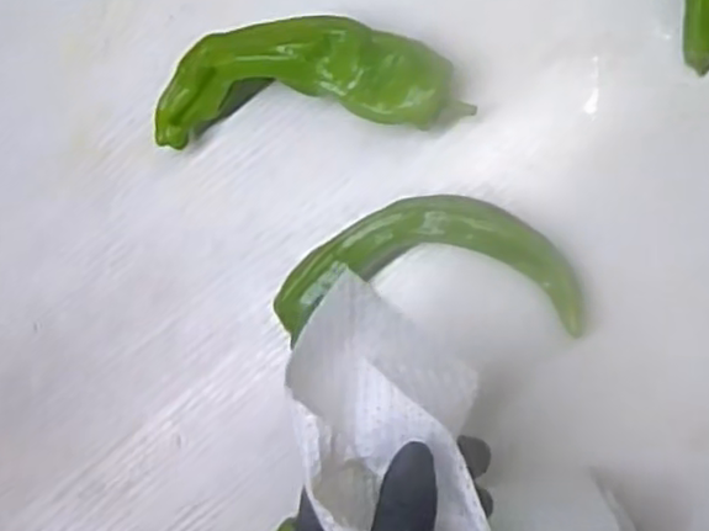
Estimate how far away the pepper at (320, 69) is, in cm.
40.9
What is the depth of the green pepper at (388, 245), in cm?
40.4
